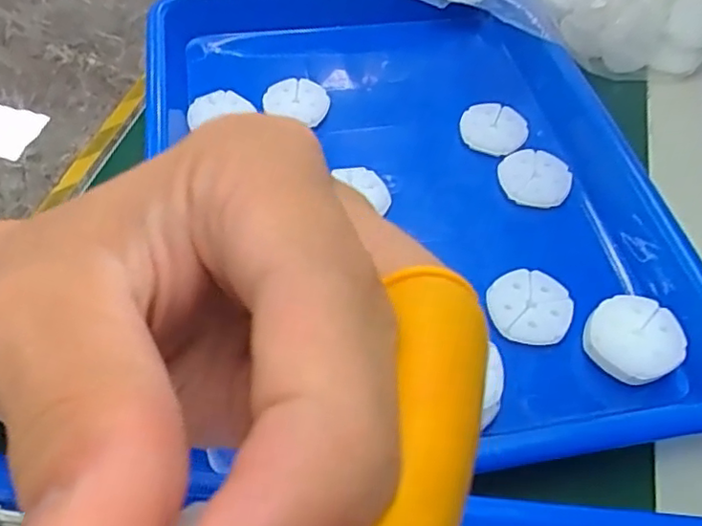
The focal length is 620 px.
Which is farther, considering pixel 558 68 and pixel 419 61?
pixel 419 61

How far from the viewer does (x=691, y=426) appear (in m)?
0.235

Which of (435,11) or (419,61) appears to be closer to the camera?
(435,11)

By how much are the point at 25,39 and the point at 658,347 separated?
1658 mm

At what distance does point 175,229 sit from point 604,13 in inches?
13.75

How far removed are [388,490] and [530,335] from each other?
0.741 ft

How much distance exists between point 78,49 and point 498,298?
152.2 cm

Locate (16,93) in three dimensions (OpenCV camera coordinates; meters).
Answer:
(-0.744, -0.378, 1.386)

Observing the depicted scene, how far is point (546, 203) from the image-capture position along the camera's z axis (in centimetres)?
32.3

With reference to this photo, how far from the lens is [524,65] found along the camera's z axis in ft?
1.270

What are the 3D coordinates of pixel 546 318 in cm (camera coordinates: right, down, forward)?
(8.7, 2.5, 27.8)

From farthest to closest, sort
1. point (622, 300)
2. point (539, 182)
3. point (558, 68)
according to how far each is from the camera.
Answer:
point (558, 68), point (539, 182), point (622, 300)

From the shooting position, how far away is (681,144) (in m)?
0.438

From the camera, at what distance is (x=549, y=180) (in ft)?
1.077

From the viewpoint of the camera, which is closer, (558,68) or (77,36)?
(558,68)

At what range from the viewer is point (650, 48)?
0.391 m

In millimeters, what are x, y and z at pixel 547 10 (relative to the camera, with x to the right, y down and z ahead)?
(124, -159, 394)

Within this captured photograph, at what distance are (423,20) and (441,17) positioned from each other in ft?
0.040

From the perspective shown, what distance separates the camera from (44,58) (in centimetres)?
149.4

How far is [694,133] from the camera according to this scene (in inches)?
16.92

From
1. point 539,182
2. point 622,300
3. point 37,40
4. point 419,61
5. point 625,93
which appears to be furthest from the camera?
point 37,40

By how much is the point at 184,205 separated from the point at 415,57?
384 mm

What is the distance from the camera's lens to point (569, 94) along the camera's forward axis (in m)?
0.365
